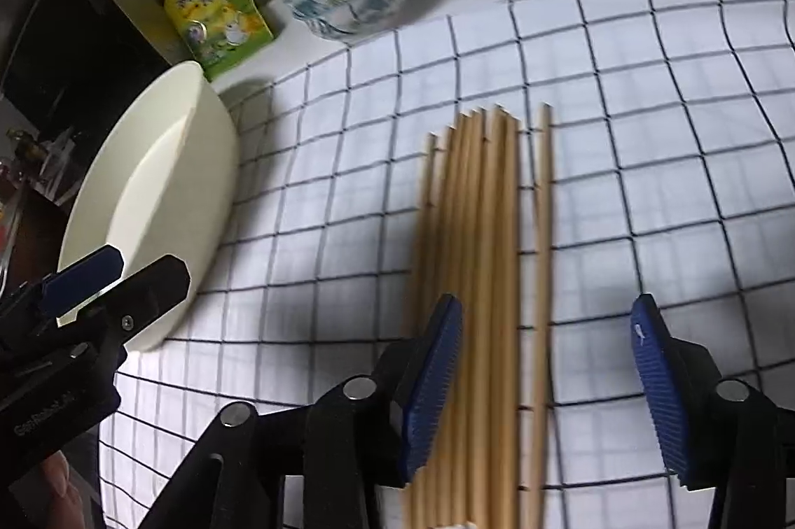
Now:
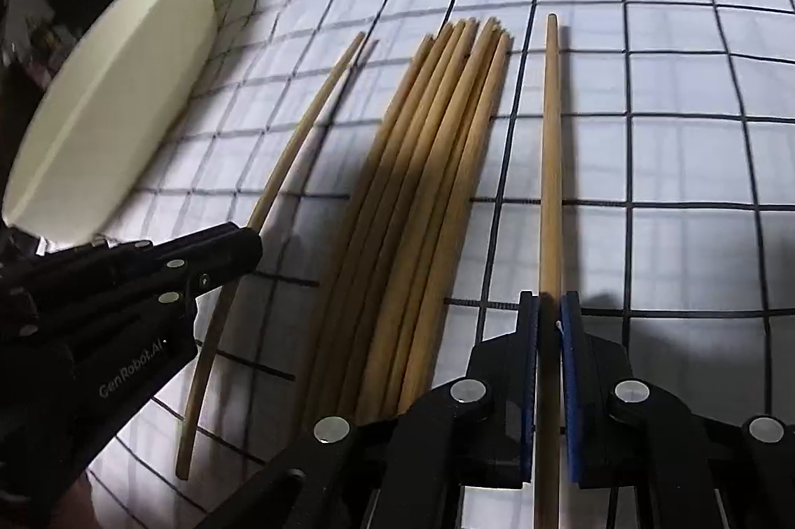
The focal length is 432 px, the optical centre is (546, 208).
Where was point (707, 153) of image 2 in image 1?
[679, 187]
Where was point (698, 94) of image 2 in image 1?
[666, 142]
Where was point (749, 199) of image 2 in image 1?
[714, 214]
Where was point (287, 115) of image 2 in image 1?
[342, 210]
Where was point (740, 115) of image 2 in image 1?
[699, 152]
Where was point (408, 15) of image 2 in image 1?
[424, 109]
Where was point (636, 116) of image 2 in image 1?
[623, 170]
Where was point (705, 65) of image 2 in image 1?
[667, 116]
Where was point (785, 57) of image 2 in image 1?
[728, 94]
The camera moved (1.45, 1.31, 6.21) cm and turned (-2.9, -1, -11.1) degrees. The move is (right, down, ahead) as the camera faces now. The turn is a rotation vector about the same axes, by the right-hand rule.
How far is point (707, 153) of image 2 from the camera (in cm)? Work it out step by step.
Same point in image 1: (679, 187)
Lens distortion: too large to triangulate
Depth by eye ≈ 15.4 cm
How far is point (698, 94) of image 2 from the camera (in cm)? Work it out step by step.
Same point in image 1: (666, 142)
Lens distortion: too large to triangulate
Depth by eye ≈ 16.7 cm
